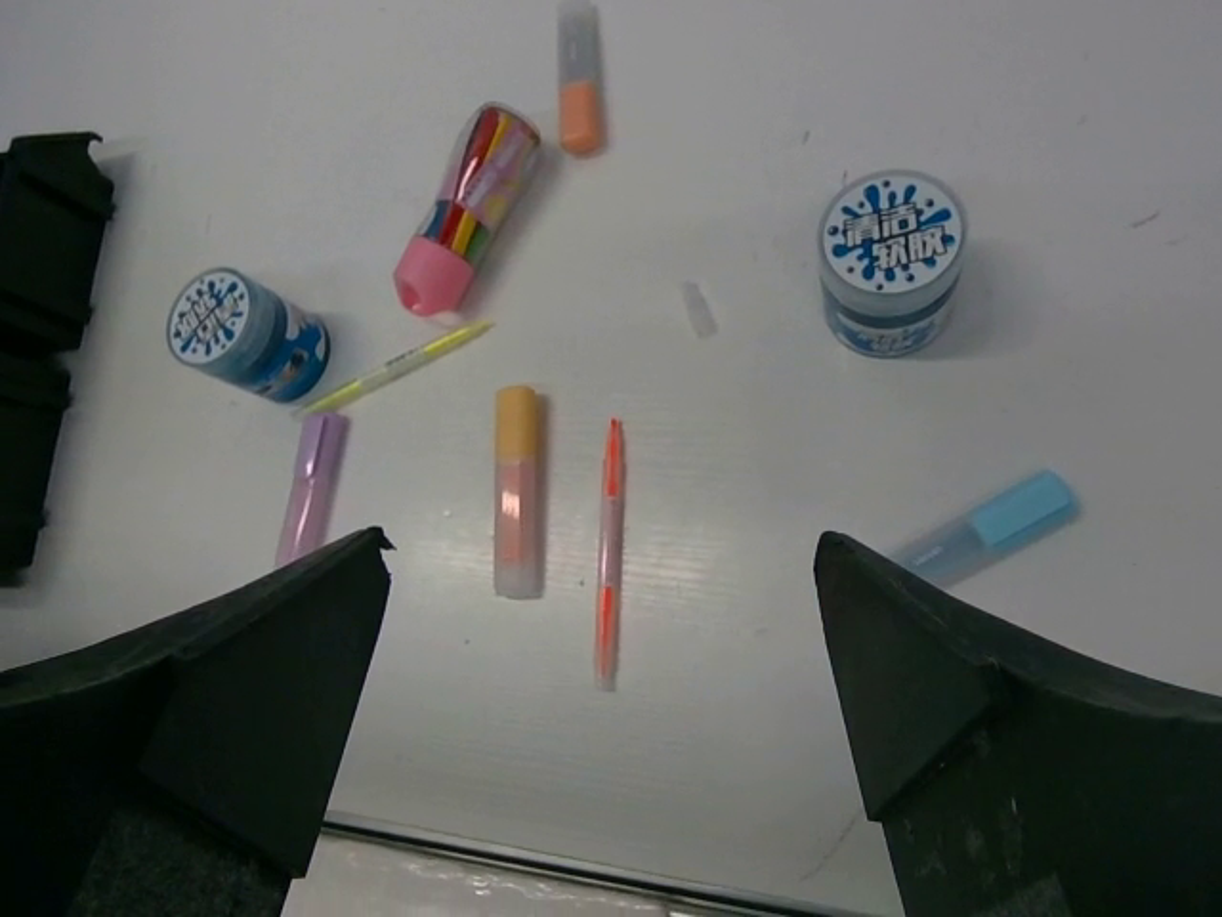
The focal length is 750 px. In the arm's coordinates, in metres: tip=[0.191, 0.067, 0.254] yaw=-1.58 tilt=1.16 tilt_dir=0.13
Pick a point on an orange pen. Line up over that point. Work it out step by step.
Orange pen: pixel (613, 463)
Where the gripper would land: (771, 612)
Gap right in the image ≈ -0.082 m
Gap up in the image ≈ 0.081 m
Image right, in the arm's axes = (cos(yaw), sin(yaw)) = (cos(-1.58), sin(-1.58)) = (-0.009, -1.000)
Image up, in the arm's axes = (-sin(yaw), cos(yaw)) = (1.000, -0.009)
Move = gap right × image right + gap up × image up = -0.082 × (-0.009, -1.000) + 0.081 × (1.000, -0.009) = (0.082, 0.081) m
Target = tip + move = (0.191, 0.067) + (0.082, 0.081) = (0.273, 0.148) m
Length of the move = √(0.082² + 0.081²) = 0.115 m
Lined up to begin with (within 0.02 m)? 0.115 ≥ 0.02, so no
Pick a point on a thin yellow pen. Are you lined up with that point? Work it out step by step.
Thin yellow pen: pixel (430, 352)
Where the gripper would land: (771, 612)
Gap right in the image ≈ -0.202 m
Gap up in the image ≈ 0.160 m
Image right, in the arm's axes = (cos(yaw), sin(yaw)) = (cos(-1.58), sin(-1.58)) = (-0.009, -1.000)
Image up, in the arm's axes = (-sin(yaw), cos(yaw)) = (1.000, -0.009)
Move = gap right × image right + gap up × image up = -0.202 × (-0.009, -1.000) + 0.160 × (1.000, -0.009) = (0.162, 0.201) m
Target = tip + move = (0.191, 0.067) + (0.162, 0.201) = (0.353, 0.268) m
Length of the move = √(0.162² + 0.201²) = 0.258 m
Lined up (within 0.02 m)? 0.258 ≥ 0.02, so no
